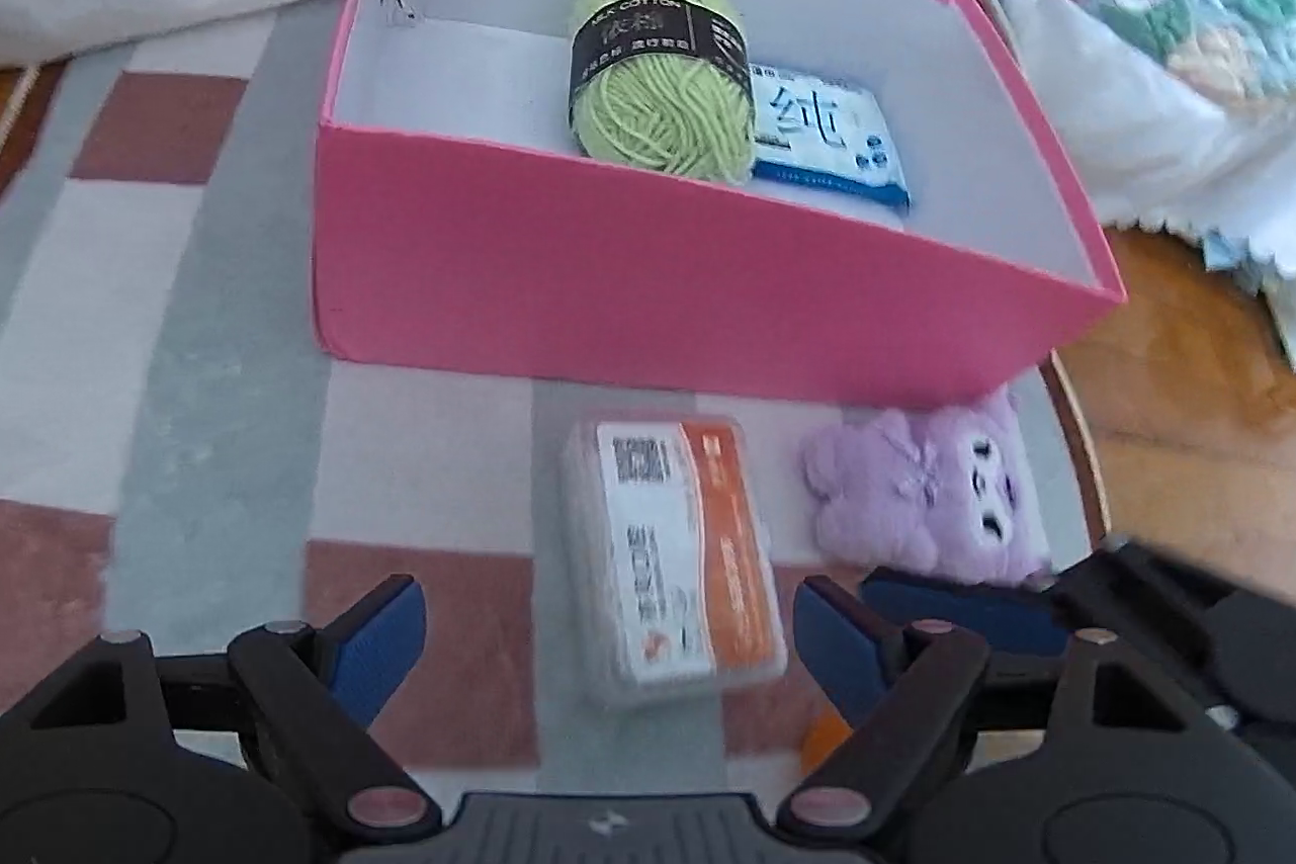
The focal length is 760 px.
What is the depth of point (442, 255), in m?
0.193
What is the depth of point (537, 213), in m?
0.180
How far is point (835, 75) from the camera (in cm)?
37.1
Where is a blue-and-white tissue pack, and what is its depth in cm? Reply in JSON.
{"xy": [831, 143], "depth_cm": 34.5}
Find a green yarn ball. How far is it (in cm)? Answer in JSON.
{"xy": [659, 82], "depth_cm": 25.8}
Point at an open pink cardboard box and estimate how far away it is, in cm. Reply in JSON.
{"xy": [699, 274], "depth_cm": 20.9}
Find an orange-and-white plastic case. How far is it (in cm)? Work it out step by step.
Location: (669, 557)
Endpoints: (649, 421), (692, 695)
Size in the image = √((692 − 649)² + (695 − 421)²) = 277 px
Actual size ≈ 8.3 cm
Depth = focal length × actual size ÷ size in the image = 760 × 8.3 ÷ 277 = 22.8 cm
